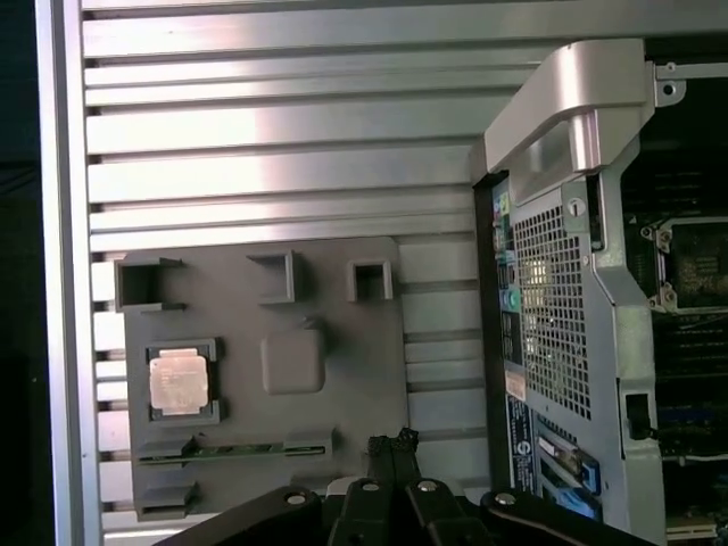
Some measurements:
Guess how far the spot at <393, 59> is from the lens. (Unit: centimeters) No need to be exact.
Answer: about 37 cm
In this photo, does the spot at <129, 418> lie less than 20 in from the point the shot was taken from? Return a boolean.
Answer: true
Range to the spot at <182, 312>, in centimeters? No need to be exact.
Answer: about 36 cm
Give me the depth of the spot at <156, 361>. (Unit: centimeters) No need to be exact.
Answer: about 34 cm
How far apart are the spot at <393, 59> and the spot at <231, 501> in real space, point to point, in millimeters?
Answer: about 378 mm
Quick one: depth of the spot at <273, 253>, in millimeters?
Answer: about 320 mm
